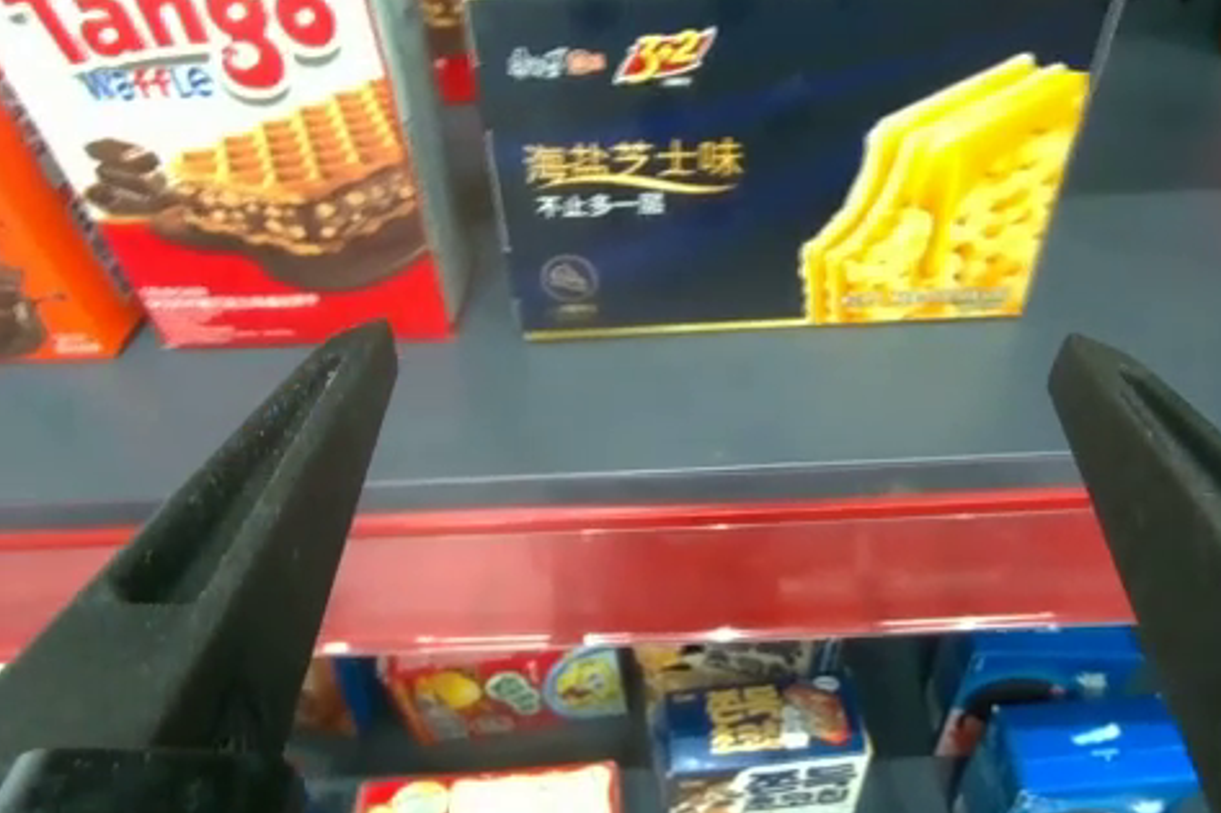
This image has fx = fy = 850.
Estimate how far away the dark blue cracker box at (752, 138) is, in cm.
21.2
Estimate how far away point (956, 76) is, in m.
0.202
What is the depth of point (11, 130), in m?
0.212
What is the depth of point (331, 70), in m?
0.191
